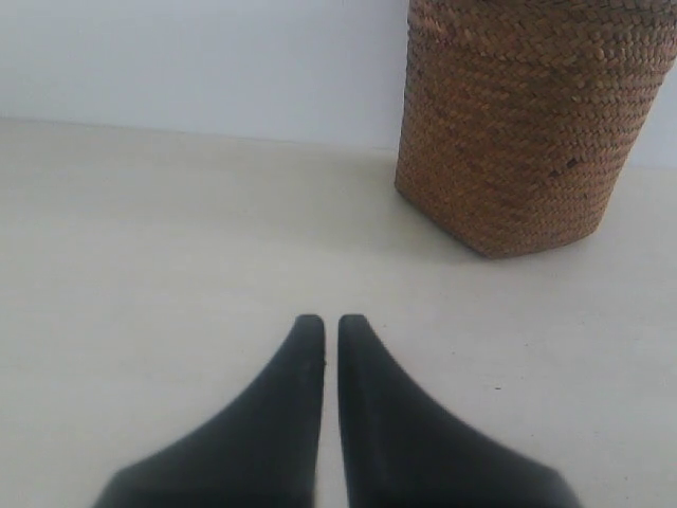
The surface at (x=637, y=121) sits 17.0 in from the camera.
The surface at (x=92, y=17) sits 22.9 in from the camera.
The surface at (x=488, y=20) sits 15.3 in from the camera.
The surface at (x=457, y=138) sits 18.0 in from the camera.
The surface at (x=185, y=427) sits 12.5 in from the camera.
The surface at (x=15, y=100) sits 25.0 in from the camera.
